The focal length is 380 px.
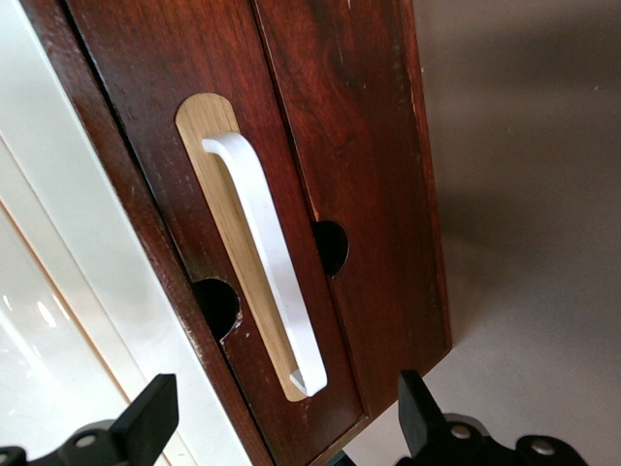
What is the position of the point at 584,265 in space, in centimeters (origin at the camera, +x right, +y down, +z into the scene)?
(16.7, 1.7, 23.1)

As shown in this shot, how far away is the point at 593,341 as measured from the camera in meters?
0.249

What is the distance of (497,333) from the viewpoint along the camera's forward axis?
317mm

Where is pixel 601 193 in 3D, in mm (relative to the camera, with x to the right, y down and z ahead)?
(158, -25, 206)

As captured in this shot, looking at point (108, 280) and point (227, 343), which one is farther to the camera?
point (227, 343)

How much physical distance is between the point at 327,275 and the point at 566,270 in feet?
0.508

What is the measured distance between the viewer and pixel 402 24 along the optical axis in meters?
0.242

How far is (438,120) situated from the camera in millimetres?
269

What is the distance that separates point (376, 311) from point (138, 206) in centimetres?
18.8

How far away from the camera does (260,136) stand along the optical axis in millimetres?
209

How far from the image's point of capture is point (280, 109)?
212mm

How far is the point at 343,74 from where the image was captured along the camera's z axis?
227mm

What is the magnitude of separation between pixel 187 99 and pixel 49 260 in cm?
9.7

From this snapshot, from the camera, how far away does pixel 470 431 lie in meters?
0.100

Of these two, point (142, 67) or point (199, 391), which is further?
point (199, 391)

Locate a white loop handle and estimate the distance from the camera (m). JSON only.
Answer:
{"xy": [267, 252], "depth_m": 0.189}

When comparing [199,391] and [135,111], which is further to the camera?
[199,391]

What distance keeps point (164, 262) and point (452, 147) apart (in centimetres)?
20.8
